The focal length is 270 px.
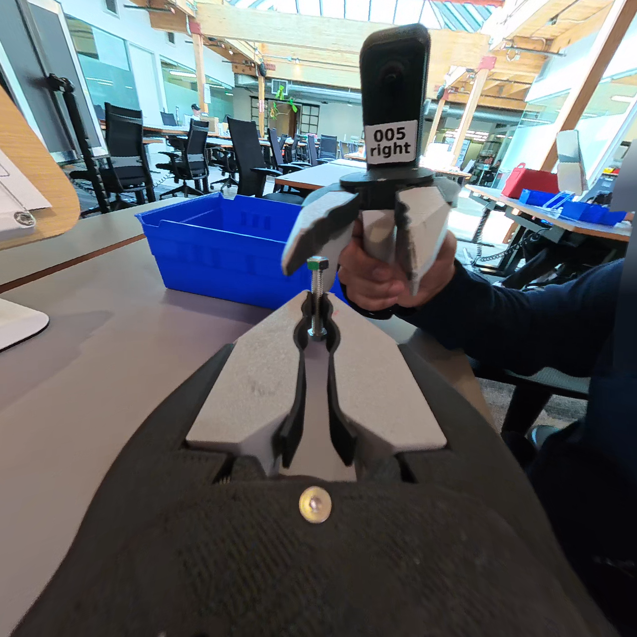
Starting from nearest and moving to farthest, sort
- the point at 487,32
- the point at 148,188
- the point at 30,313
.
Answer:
1. the point at 30,313
2. the point at 148,188
3. the point at 487,32

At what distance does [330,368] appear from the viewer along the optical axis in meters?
0.087

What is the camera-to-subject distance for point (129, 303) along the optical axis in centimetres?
34.4

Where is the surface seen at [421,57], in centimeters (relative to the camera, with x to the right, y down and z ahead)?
(6.5, -16.5, 16.8)

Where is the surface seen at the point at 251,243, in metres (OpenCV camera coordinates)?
(-0.079, -0.088, 0.314)

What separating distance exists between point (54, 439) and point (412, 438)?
258 mm

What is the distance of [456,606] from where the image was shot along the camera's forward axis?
39 millimetres

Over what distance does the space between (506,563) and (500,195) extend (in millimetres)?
3717

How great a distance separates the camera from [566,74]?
4.471 metres

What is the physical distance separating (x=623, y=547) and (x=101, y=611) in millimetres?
362

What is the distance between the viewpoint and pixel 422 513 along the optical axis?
0.049 meters

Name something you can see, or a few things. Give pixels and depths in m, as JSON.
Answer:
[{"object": "grey table", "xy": [103, 344], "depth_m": 0.279}, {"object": "steel bolt", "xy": [317, 293], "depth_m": 0.129}, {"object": "hex nut", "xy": [317, 332], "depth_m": 0.138}, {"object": "blue bin", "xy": [213, 248], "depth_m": 0.329}]

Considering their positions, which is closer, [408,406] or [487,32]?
[408,406]

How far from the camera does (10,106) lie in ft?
0.824

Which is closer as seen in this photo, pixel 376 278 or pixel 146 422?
pixel 146 422

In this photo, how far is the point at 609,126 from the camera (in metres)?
3.842

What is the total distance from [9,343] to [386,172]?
386mm

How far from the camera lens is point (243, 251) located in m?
0.323
